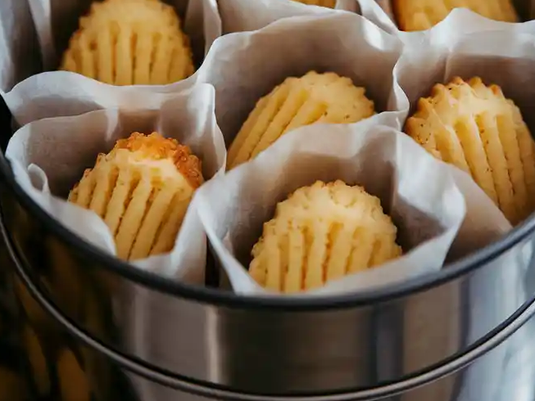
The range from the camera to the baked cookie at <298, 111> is 47.5 centimetres.
